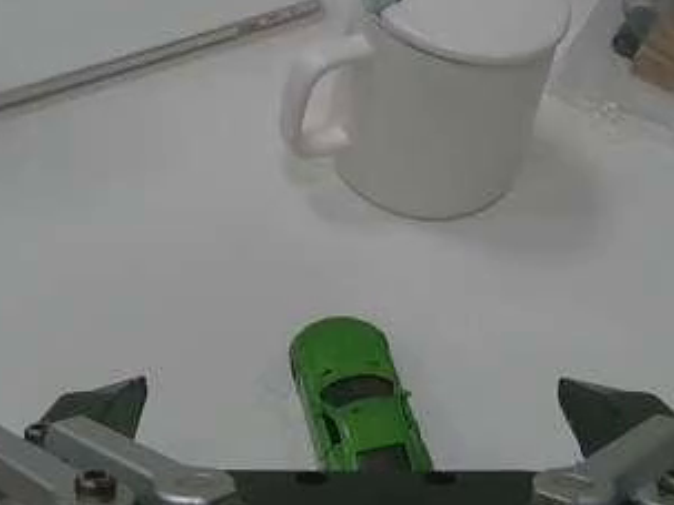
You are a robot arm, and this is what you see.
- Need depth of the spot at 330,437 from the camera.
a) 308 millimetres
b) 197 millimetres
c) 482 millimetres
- a
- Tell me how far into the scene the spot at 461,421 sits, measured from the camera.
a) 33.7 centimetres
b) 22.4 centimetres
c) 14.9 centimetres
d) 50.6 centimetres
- a
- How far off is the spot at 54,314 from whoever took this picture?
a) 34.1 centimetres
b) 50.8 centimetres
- a
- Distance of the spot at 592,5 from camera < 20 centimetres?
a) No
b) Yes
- a
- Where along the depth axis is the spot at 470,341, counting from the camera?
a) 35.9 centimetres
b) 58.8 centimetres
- a
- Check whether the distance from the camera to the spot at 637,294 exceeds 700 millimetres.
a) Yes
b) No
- b
